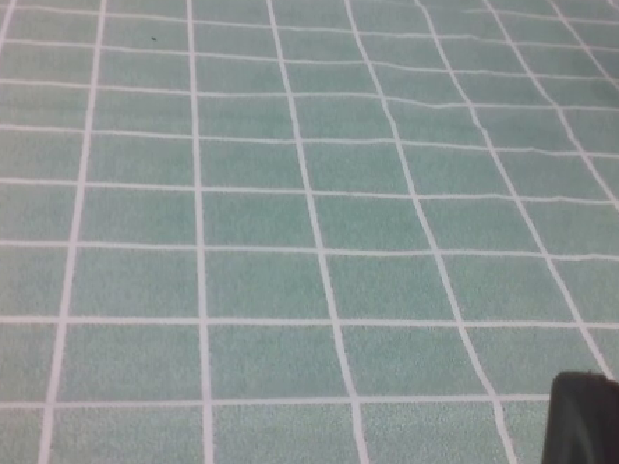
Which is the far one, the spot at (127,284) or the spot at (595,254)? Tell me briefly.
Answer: The spot at (595,254) is deeper.
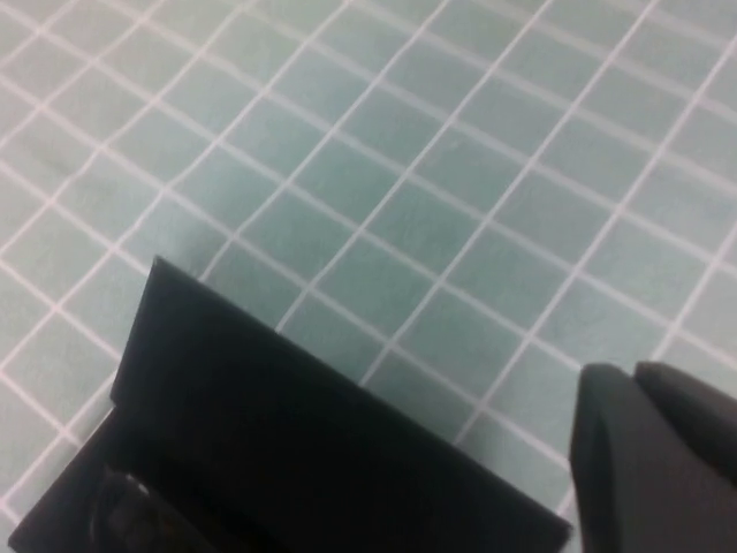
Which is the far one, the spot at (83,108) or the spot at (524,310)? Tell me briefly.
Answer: The spot at (83,108) is deeper.
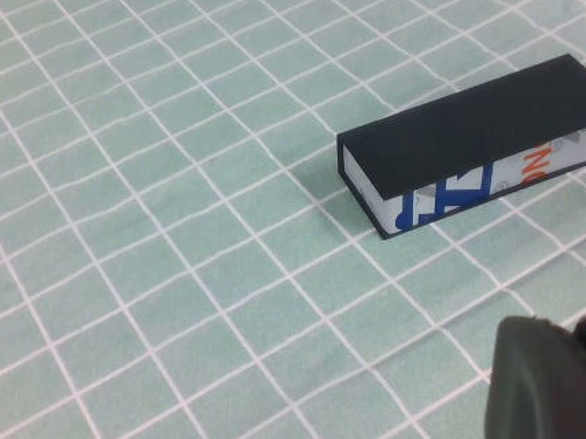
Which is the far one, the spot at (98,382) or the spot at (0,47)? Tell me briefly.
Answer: The spot at (0,47) is deeper.
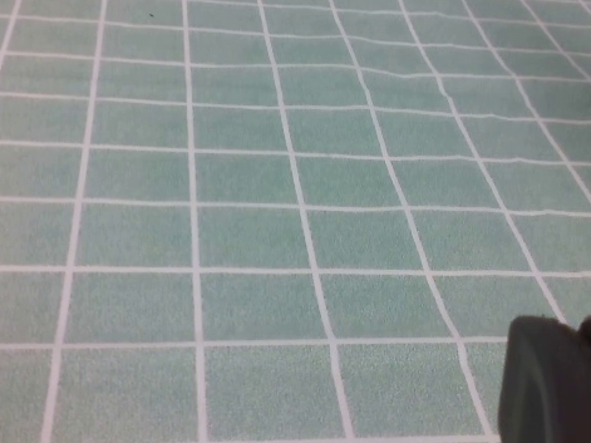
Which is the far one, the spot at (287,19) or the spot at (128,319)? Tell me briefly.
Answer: The spot at (287,19) is deeper.
